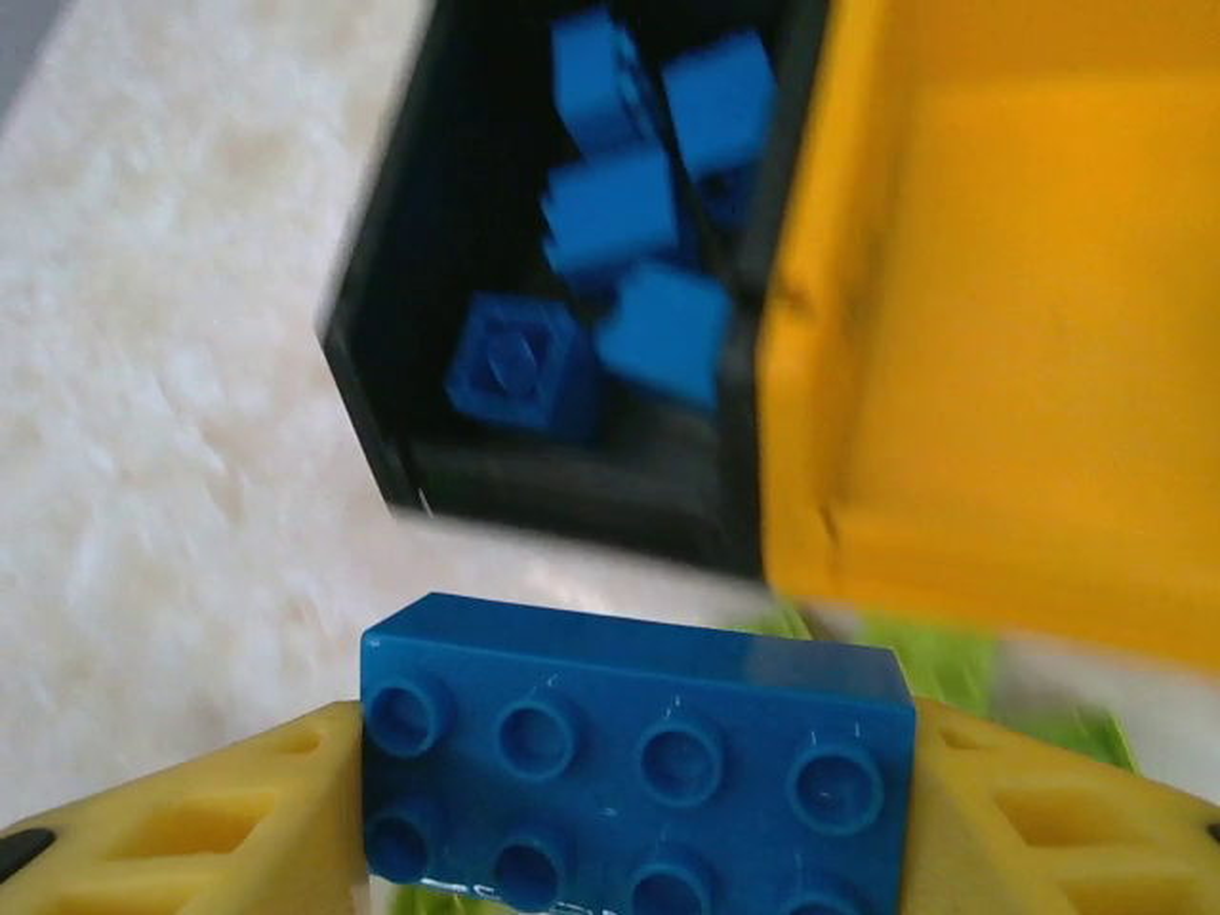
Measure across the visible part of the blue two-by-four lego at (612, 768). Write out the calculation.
Physical span ≈ 5.7 cm
Endpoints: (364, 737), (906, 806)
Span in the image = √((906 - 364)² + (806 - 737)²) = 546 px
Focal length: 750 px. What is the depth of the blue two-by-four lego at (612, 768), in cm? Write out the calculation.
Distance = focal length × physical span / span in the image = 750 × 5.7 / 546 = 7.8 cm
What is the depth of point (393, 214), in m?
0.208
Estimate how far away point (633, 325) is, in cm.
21.7
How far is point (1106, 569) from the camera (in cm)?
15.2
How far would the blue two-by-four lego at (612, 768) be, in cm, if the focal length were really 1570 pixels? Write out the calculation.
Distance = focal length × physical span / span in the image = 1570 × 5.7 / 546 = 16.4 cm
